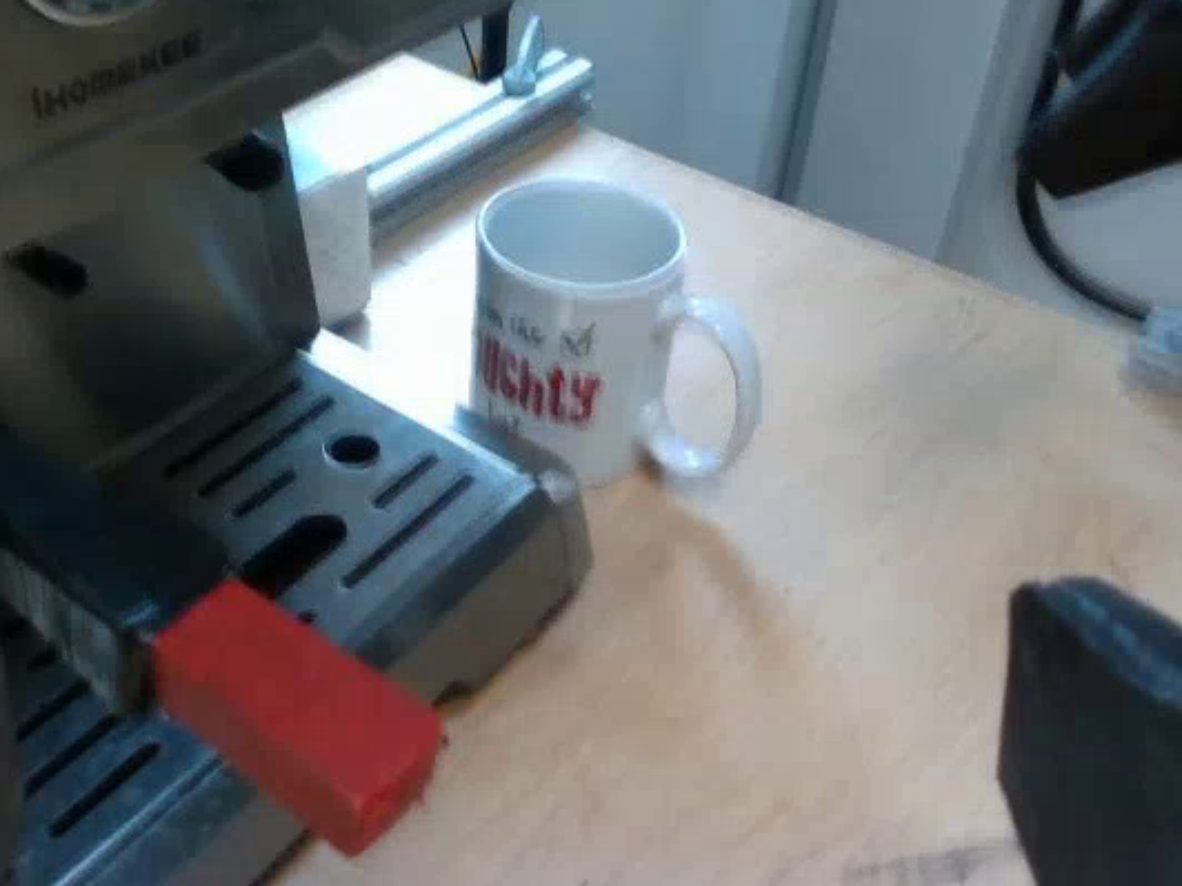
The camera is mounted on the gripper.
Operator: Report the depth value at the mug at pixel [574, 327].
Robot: 19 inches
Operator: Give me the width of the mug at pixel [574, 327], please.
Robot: 4 inches
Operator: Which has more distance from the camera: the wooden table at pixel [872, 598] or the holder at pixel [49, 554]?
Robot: the wooden table
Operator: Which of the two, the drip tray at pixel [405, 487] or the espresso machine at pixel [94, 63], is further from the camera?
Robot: the drip tray
